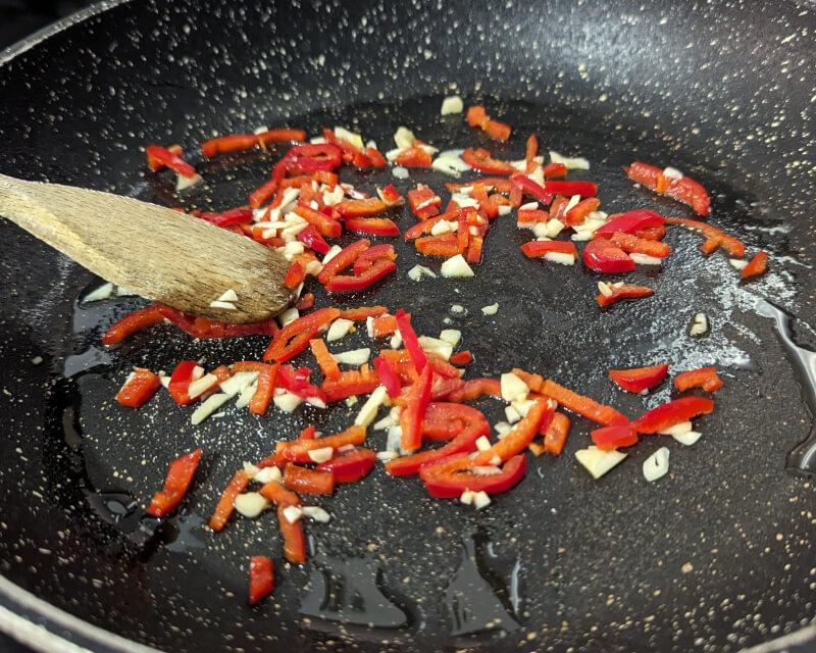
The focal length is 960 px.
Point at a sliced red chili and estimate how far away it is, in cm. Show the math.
Position in the image: (174, 484)
Opposite edges: (154, 516), (198, 449)
Apparent size = sqrt((198 - 154)^2 + (516 - 449)^2) = 80 px
True size ≈ 2.4 cm
Distance = focal length * true size / apparent size = 960 * 2.4 / 80 = 28.8 cm
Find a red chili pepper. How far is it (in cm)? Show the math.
Position in the image: (464, 480)
Opposite edges: (420, 478), (523, 473)
Apparent size = sqrt((523 - 420)^2 + (478 - 473)^2) = 103 px
True size ≈ 3.0 cm
Distance = focal length * true size / apparent size = 960 * 3.0 / 103 = 28.0 cm
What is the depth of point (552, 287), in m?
0.33
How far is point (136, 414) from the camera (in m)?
0.31
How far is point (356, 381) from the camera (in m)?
0.30
